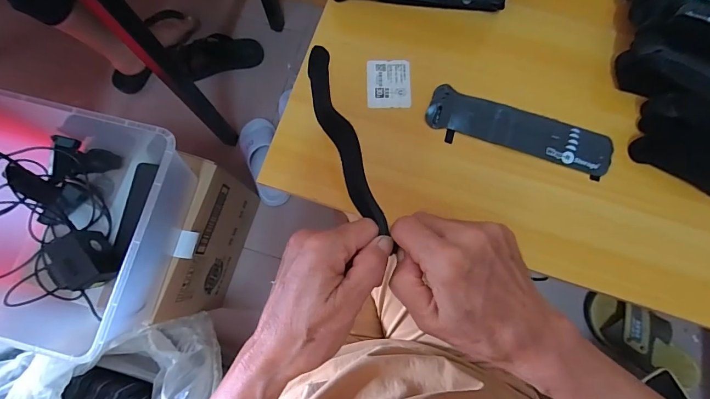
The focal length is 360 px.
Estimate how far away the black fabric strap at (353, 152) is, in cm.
28.0
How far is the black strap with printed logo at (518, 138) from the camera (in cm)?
39.0
